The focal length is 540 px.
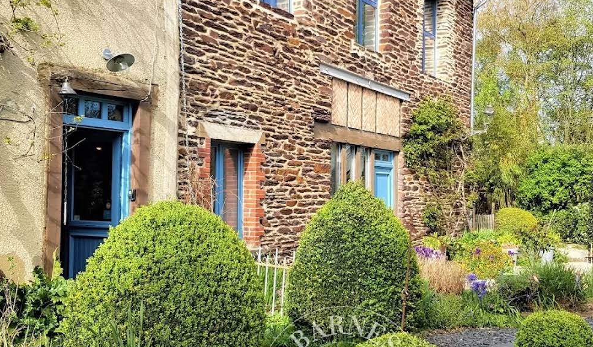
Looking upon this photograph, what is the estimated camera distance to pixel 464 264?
899 cm

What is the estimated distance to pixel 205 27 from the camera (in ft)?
25.1

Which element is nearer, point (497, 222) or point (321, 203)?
point (321, 203)

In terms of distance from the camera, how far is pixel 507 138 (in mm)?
18579

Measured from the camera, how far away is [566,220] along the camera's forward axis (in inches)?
624

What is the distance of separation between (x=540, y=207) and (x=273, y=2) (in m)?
11.9

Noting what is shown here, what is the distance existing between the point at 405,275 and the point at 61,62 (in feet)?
14.1

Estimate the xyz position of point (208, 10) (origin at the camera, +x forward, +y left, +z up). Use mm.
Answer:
(7706, 1191, 2240)

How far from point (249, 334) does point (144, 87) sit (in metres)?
4.10

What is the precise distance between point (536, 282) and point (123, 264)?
6018 mm

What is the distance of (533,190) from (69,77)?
14.7 meters

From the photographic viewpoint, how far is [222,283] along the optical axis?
3.70 m

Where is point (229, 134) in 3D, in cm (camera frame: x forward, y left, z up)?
(793, 95, 55)

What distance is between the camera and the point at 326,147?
9.78 metres

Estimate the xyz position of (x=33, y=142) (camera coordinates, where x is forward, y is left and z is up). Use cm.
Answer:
(588, 270, 31)

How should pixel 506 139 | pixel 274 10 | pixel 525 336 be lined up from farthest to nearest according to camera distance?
1. pixel 506 139
2. pixel 274 10
3. pixel 525 336

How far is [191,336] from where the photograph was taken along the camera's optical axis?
352cm

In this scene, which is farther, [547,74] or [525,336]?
[547,74]

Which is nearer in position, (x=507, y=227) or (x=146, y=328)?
(x=146, y=328)

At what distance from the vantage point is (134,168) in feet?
22.3

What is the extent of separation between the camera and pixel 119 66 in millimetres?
6589

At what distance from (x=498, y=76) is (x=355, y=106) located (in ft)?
47.4

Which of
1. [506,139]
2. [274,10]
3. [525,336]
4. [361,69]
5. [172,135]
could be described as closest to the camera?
[525,336]
